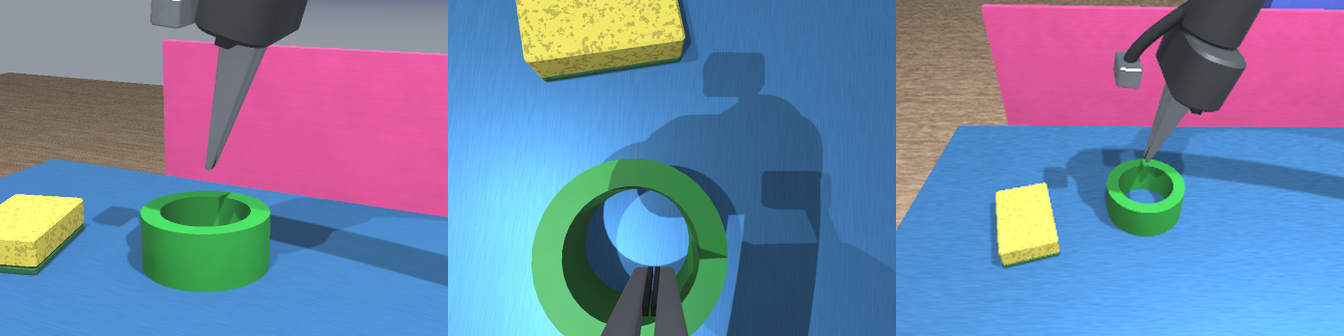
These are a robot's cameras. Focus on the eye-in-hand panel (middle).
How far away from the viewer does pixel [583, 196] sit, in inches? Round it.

about 6 inches

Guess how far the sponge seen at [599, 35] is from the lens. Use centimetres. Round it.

about 17 centimetres

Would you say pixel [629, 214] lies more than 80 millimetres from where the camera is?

yes

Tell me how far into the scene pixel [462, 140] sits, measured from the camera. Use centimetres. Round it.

about 19 centimetres

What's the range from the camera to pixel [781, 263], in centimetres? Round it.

about 20 centimetres

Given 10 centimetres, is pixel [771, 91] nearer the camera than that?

no

